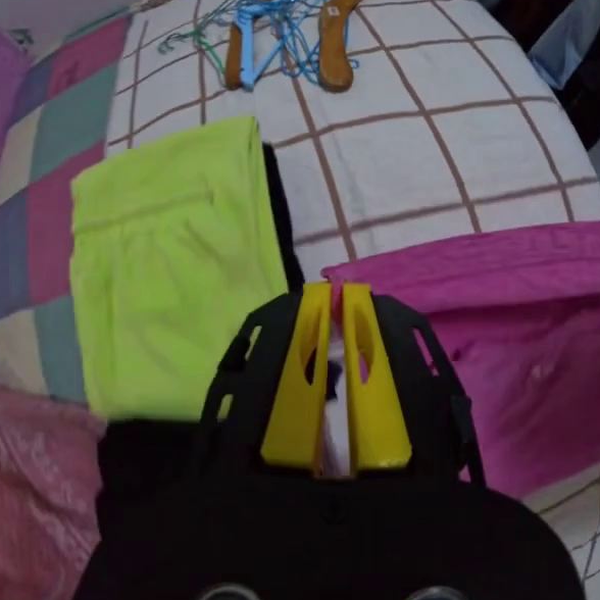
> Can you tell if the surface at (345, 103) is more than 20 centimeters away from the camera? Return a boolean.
true
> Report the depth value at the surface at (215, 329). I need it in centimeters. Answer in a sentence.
Relative to the camera, the surface at (215, 329) sits at a depth of 30.8 centimeters.
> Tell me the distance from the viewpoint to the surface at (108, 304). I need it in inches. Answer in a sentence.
The estimated depth of the surface at (108, 304) from the camera is 12.0 inches.
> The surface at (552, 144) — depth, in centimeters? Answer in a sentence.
In camera coordinates, the surface at (552, 144) has a depth of 37.6 centimeters.
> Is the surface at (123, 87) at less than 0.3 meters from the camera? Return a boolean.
false
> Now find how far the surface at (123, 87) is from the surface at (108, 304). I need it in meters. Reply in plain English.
Straight-line distance, the surface at (108, 304) to the surface at (123, 87): 0.720 meters.
